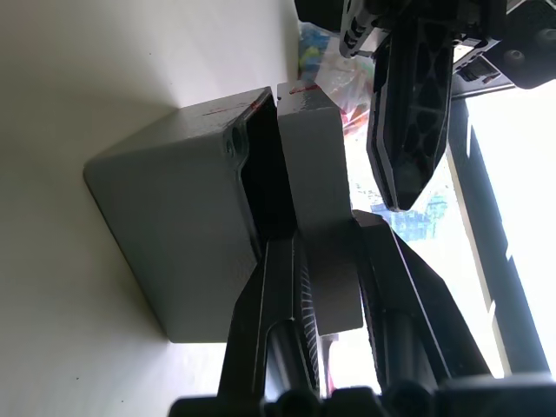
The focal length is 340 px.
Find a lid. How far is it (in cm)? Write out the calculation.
Position in the image: (317, 218)
Edge pixels: (296, 211), (350, 202)
Size in the image = √((350 − 296)² + (211 − 202)²) = 55 px
Physical size ≈ 1.4 cm
Depth = focal length × physical size ÷ size in the image = 340 × 1.4 ÷ 55 = 8.7 cm
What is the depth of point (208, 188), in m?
0.085
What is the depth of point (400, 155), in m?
0.121
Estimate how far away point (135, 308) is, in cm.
10.7
